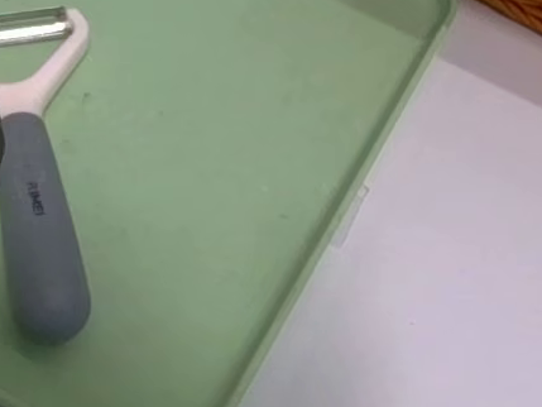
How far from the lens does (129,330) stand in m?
0.262

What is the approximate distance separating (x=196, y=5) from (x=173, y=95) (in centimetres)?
5.3

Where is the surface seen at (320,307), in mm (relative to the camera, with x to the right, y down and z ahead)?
(16, 35, 281)

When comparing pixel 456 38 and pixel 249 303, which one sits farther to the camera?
pixel 456 38

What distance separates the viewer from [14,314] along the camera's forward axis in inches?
9.83

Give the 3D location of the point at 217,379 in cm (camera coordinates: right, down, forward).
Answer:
(-1.7, 5.5, 25.9)

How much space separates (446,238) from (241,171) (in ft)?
0.261

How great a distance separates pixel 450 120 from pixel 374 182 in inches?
1.95

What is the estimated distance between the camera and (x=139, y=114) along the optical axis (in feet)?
1.020

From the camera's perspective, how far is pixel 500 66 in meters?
0.362

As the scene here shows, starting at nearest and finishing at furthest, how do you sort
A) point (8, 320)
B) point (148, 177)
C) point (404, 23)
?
point (8, 320), point (148, 177), point (404, 23)

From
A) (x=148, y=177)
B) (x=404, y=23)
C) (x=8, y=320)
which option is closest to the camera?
(x=8, y=320)

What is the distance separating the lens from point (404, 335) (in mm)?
281

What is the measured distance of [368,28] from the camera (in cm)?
35.7

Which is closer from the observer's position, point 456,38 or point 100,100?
point 100,100

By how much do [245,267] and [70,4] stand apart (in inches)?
5.50

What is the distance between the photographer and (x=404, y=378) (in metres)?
0.273

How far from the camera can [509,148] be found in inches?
13.21

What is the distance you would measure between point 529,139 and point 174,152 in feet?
0.482

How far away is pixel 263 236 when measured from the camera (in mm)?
290

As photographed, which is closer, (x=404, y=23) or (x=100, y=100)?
(x=100, y=100)

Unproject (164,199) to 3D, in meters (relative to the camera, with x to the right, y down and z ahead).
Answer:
(-0.038, -0.002, 0.292)

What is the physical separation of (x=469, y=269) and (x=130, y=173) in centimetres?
12.7
